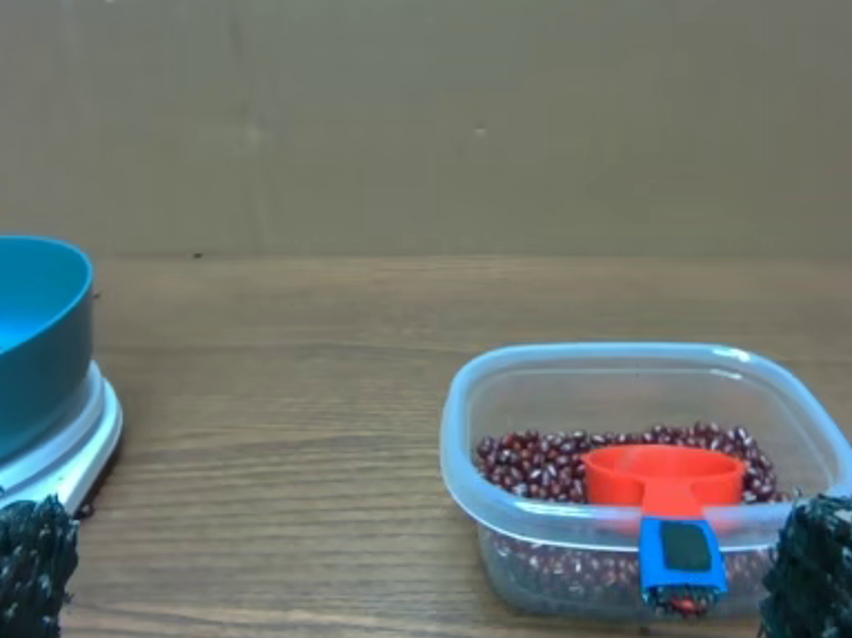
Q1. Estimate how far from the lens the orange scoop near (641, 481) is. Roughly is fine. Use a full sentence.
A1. The z-distance from the camera to the orange scoop near (641, 481) is 0.27 meters.

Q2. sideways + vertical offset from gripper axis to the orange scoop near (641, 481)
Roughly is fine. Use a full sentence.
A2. The alignment correction needed for the orange scoop near (641, 481) in the end effector's frame is 0.08 meters to the right and 0.11 meters down.

